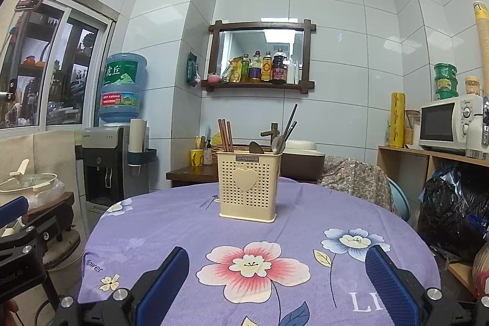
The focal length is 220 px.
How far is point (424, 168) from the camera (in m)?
1.109
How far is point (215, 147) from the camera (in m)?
1.133
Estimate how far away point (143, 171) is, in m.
1.090
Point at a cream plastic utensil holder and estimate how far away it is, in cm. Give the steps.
Position in the image: (247, 177)
Edges: (219, 185), (277, 188)
Span in the image = sqrt((277 - 219)^2 + (188 - 185)^2) = 58 px
Actual span: about 13.4 cm
Depth = focal length * actual span / span in the image = 220 * 13.4 / 58 = 50.8 cm
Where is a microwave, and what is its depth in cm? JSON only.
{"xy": [445, 120], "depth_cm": 80.7}
